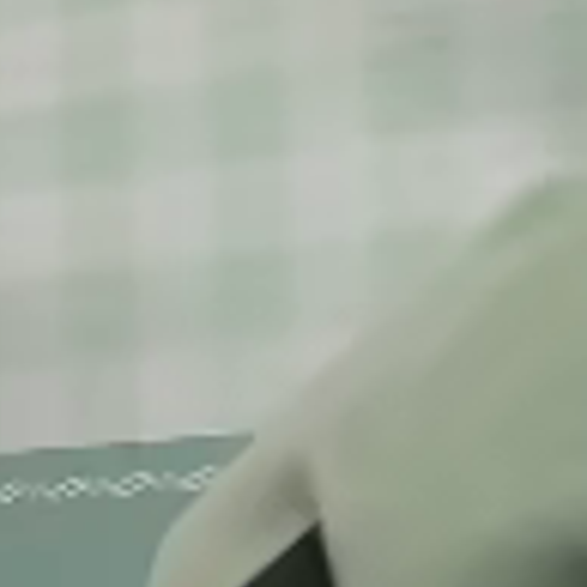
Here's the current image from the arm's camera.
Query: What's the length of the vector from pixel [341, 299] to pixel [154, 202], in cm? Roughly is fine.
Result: 11 centimetres.
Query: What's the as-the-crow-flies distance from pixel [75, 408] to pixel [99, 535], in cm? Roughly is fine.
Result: 6 centimetres.
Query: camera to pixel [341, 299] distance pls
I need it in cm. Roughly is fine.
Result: 60 centimetres.
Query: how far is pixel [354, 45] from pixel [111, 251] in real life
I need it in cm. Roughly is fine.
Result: 15 centimetres.
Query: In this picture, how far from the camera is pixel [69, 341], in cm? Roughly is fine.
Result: 66 centimetres.
